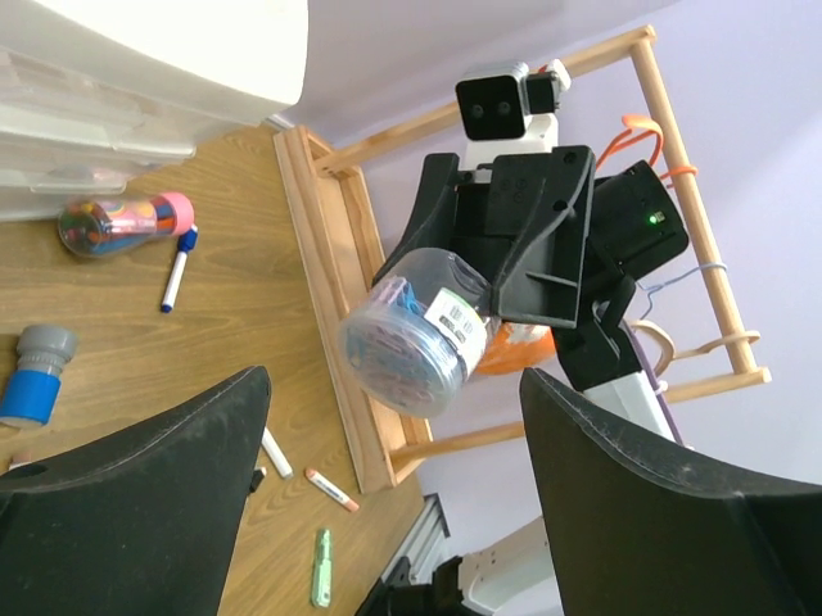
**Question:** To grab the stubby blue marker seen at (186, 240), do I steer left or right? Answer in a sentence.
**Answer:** The stubby blue marker seen at (186, 240) is positioned to the gripper's left.

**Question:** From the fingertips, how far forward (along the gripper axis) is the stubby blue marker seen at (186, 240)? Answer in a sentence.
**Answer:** The gripper's remaining advance to be level with the stubby blue marker seen at (186, 240) is 310 mm.

